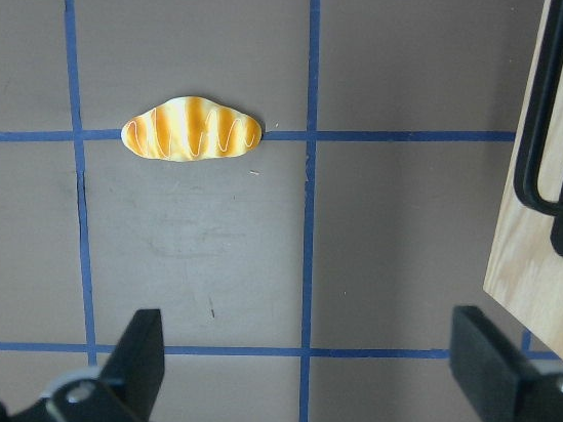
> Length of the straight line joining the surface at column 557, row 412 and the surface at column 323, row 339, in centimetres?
45.0 cm.
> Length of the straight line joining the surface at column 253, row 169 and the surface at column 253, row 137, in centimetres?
4.0 cm.
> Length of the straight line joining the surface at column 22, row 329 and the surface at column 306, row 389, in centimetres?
32.6 cm.
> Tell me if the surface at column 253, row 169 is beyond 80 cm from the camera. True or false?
False.
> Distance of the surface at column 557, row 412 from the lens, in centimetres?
9.3 cm.
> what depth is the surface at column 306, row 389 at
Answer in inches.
21.5 in.
